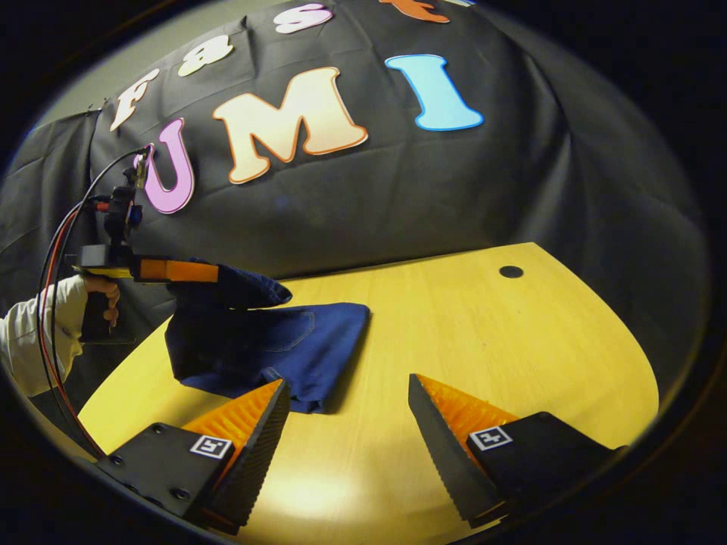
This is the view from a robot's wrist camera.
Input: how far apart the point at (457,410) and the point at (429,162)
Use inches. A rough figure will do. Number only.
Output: 21
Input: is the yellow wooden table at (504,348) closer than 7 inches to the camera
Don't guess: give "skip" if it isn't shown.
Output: no
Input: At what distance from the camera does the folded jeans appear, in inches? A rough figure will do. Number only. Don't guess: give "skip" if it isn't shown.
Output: 14
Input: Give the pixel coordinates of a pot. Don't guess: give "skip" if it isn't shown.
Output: skip
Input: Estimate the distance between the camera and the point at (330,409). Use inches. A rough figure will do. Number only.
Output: 10
